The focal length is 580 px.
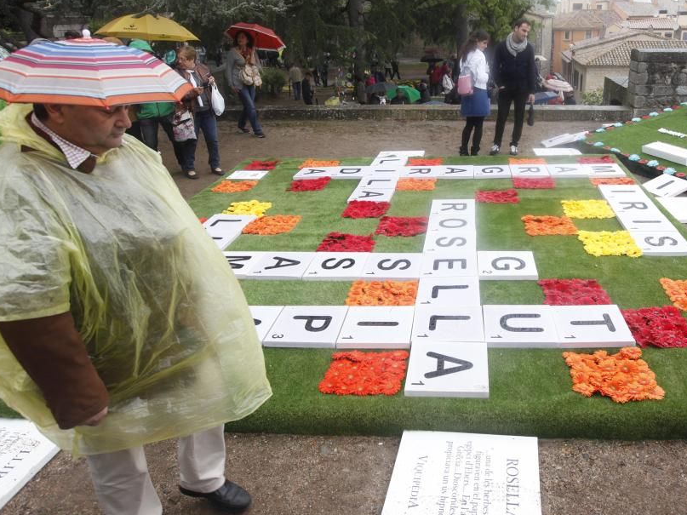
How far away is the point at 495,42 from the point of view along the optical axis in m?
15.6

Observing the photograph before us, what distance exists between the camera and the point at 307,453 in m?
2.89

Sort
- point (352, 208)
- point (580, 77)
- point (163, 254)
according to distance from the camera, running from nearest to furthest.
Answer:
point (163, 254), point (352, 208), point (580, 77)

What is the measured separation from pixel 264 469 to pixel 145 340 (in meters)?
1.23

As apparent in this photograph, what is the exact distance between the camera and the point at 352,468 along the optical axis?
2758mm

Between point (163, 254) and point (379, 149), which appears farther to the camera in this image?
point (379, 149)

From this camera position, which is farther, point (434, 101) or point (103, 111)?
point (434, 101)

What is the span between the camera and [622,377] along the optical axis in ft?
9.86

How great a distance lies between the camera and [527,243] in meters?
4.86

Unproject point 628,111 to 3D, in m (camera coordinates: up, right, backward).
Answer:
(2.38, 4.64, -9.37)

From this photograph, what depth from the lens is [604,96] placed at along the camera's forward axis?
36.5ft

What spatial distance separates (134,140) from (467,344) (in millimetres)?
2209

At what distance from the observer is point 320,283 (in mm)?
4439

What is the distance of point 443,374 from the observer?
3143 millimetres

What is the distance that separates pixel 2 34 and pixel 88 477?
30.1 ft

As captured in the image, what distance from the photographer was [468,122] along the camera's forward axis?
7.38 meters

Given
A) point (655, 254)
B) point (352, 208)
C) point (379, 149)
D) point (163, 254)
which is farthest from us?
point (379, 149)

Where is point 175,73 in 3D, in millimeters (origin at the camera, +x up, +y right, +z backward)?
(647, -590, -2038)

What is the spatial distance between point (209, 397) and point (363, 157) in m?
6.46

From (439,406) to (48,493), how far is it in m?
1.90

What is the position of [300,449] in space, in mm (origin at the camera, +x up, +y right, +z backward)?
(-957, -216, -2912)

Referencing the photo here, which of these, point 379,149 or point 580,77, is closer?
point 379,149

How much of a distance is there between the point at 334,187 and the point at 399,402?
4048mm
